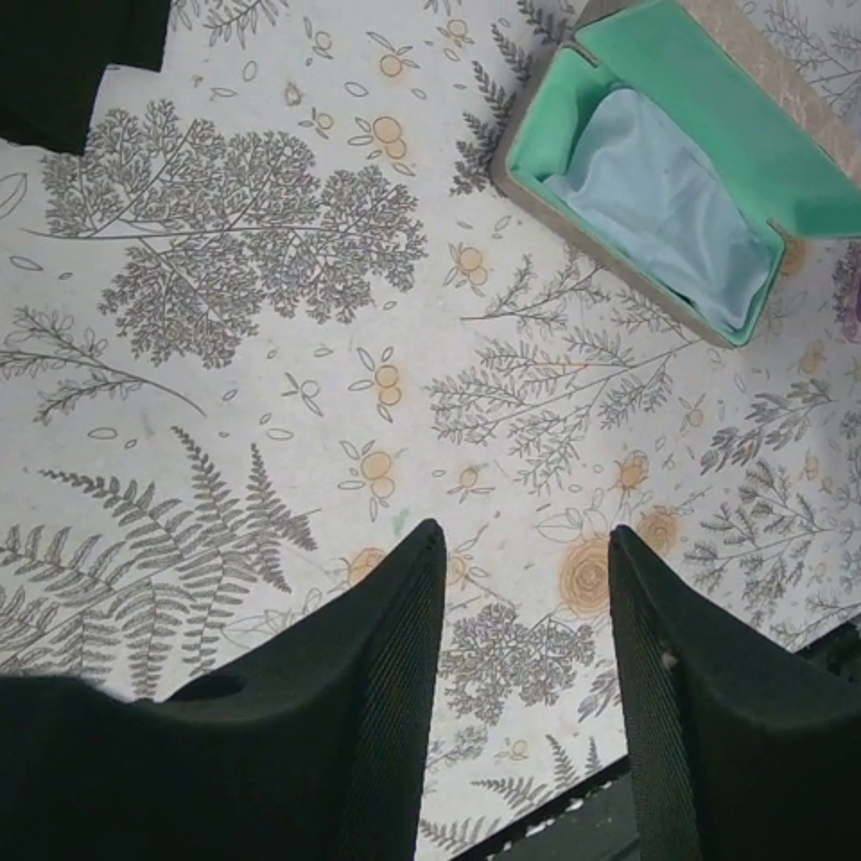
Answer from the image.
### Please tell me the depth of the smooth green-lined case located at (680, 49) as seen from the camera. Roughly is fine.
About 29 cm

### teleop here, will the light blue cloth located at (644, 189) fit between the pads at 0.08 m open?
Yes

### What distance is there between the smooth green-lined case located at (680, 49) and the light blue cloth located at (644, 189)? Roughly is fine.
About 7 cm

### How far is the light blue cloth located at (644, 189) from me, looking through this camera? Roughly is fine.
About 35 cm

